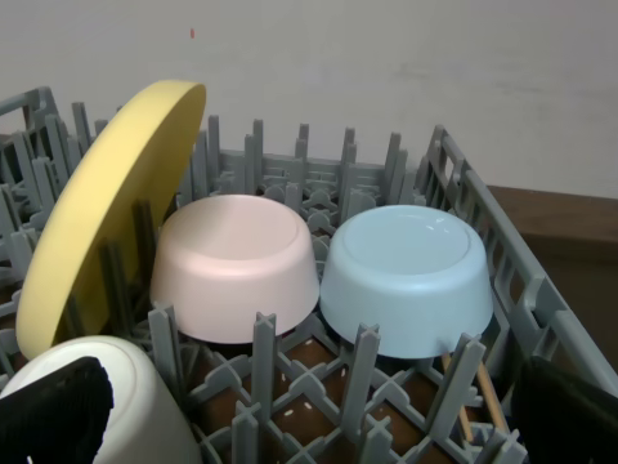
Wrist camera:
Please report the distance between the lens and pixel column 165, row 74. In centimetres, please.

That's 56.5 cm.

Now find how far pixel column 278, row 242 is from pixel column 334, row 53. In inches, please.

Straight line: 14.4 in.

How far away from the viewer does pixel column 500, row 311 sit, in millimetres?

Around 287 mm.

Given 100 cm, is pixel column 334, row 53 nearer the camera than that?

yes

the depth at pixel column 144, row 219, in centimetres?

Estimated at 29.7 cm.

